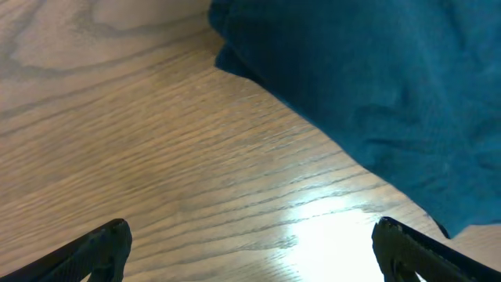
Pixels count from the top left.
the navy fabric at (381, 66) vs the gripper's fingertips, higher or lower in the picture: higher
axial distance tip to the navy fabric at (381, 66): 5.2 in
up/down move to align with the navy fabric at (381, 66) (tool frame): up 1.5 in
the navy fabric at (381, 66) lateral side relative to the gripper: right
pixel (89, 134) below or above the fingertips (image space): above
